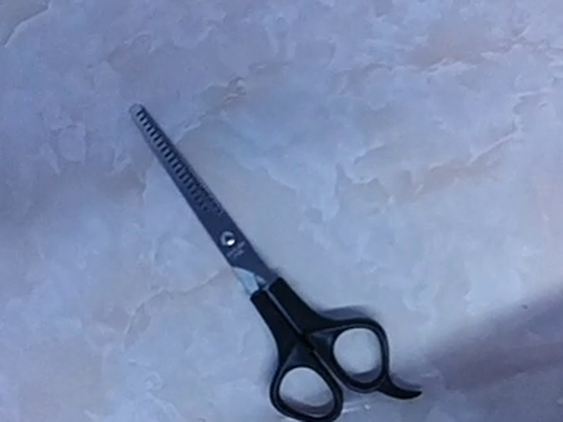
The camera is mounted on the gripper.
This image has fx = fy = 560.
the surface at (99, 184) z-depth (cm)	23.3
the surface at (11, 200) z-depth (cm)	23.6
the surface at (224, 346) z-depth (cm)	22.6
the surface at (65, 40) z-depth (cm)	23.8
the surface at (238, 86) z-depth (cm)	23.2
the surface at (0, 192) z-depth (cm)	23.7
